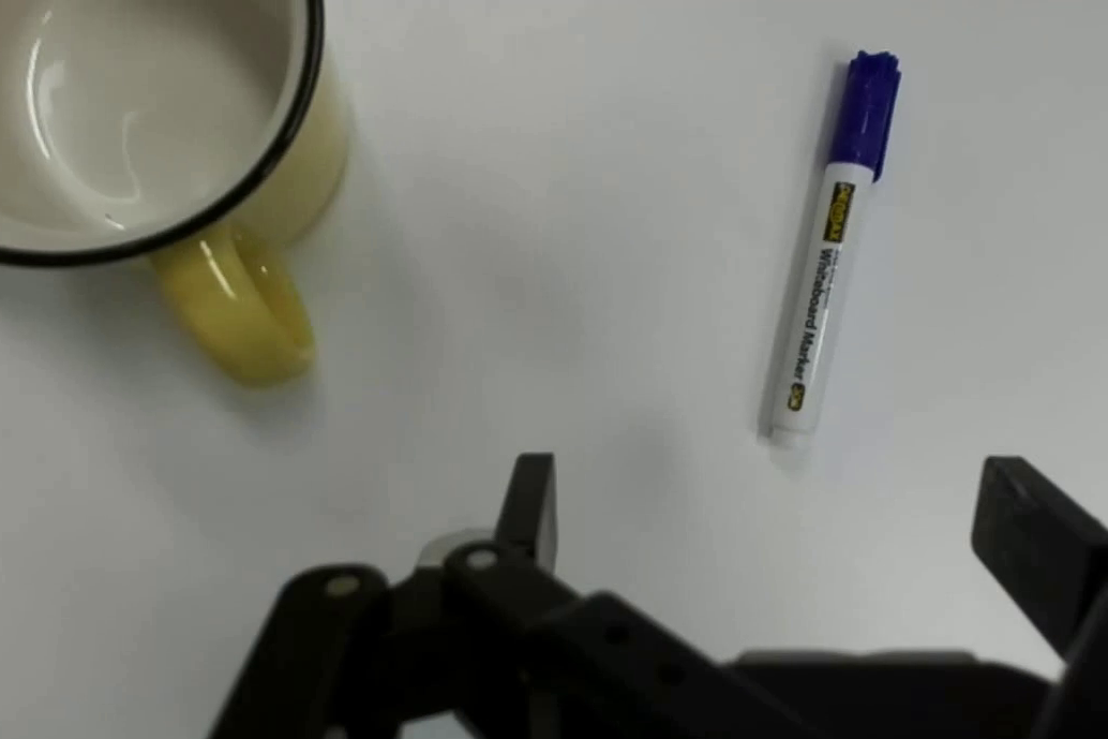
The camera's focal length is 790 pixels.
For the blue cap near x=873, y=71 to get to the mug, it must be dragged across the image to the left.
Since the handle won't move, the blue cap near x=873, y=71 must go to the left in the image to meet it.
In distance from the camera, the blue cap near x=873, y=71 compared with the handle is farther.
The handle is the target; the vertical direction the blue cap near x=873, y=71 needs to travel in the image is down.
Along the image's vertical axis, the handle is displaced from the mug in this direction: down.
